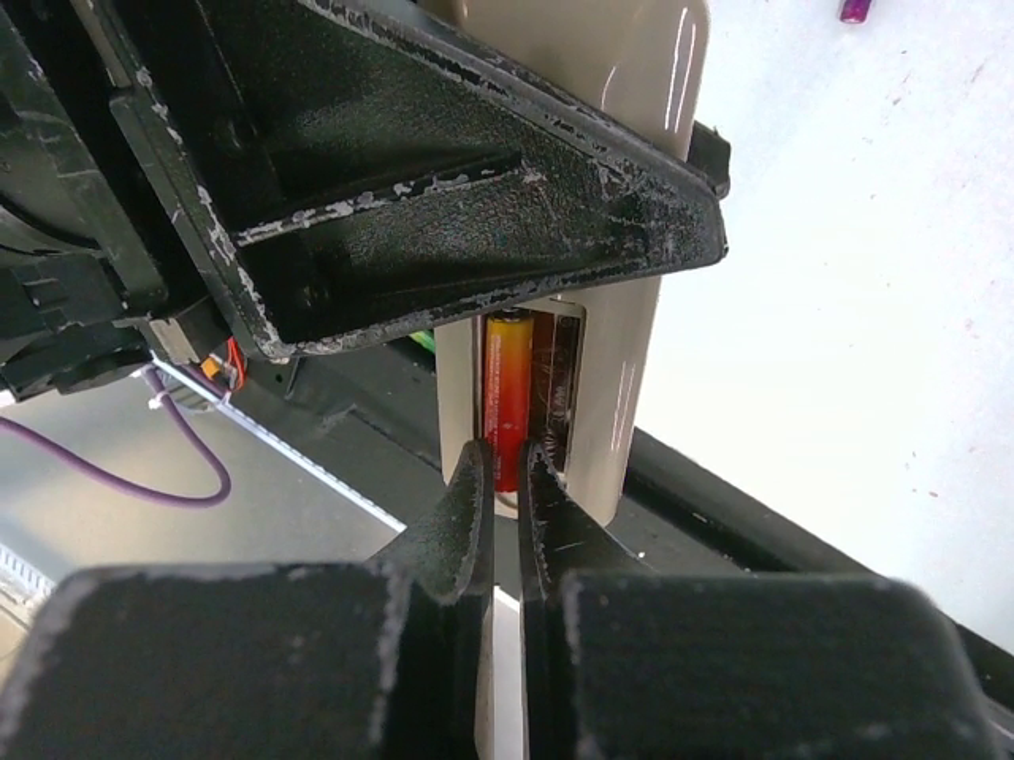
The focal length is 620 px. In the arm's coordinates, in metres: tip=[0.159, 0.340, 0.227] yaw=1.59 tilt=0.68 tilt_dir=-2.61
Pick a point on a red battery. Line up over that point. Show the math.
Red battery: at (509, 328)
Spot straight below the gripper: (657, 304)
Error right in the picture: about 0.003 m
Error up in the picture: about 0.032 m, after correcting for the viewing angle (in raw pixels, the point is below the landing spot)
Picture right, in the arm's axes = (cos(yaw), sin(yaw)) = (cos(1.59), sin(1.59)) = (-0.019, 1.000)
Picture up, in the arm's axes = (-sin(yaw), cos(yaw)) = (-1.000, -0.019)
Move = error right * picture right + error up * picture up = 0.003 * (-0.019, 1.000) + 0.032 * (-1.000, -0.019) = (-0.032, 0.002) m
New position = tip + move = (0.159, 0.340) + (-0.032, 0.002) = (0.127, 0.342) m
Length of the move = sqrt((-0.032)^2 + 0.002^2) = 0.032 m
Lined up to begin with (within 0.02 m)? 0.032 >= 0.02, so no
